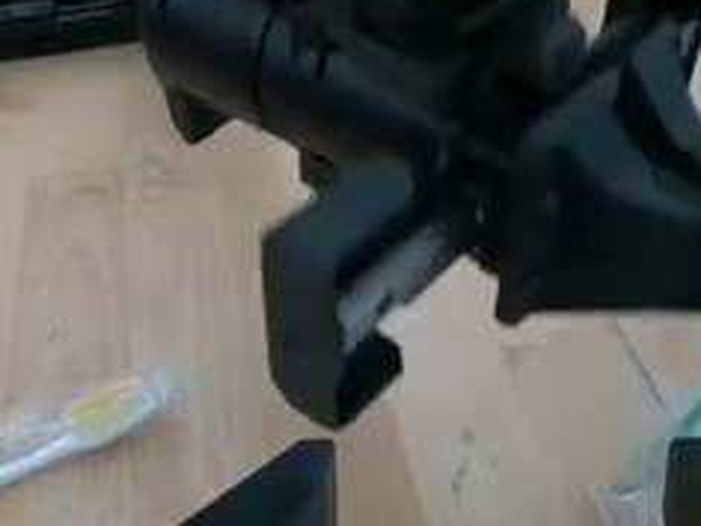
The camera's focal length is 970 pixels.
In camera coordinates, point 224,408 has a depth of 14 in.
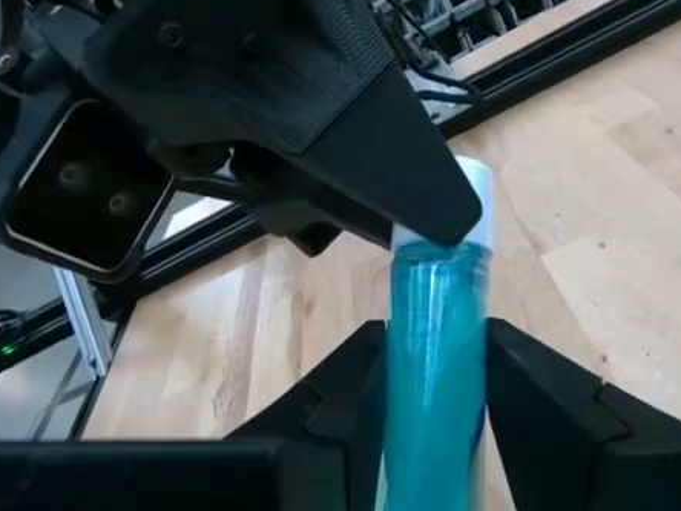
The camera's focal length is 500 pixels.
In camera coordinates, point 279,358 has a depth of 15 in.
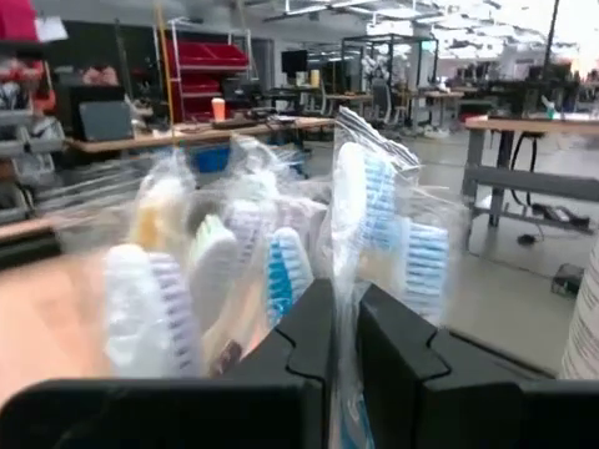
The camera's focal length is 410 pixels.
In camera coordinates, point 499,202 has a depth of 106 in.
